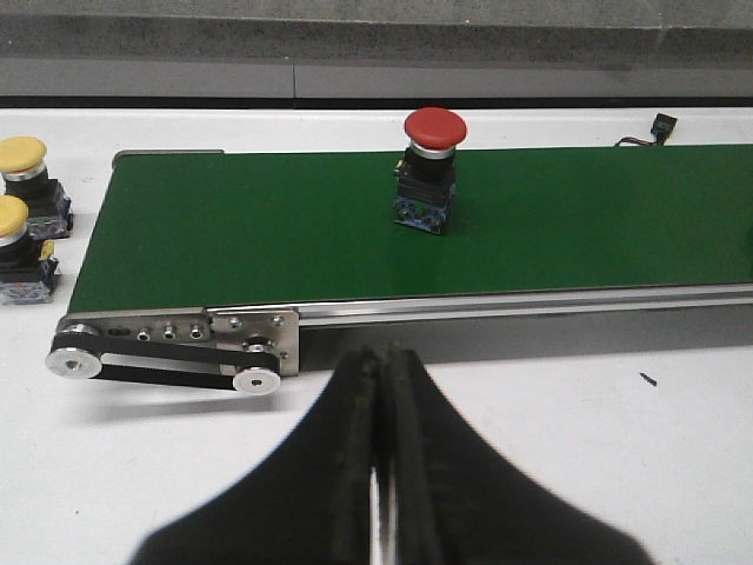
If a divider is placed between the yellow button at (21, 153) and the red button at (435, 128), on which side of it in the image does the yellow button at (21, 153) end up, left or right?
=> left
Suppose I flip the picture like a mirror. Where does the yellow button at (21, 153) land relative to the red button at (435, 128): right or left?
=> right
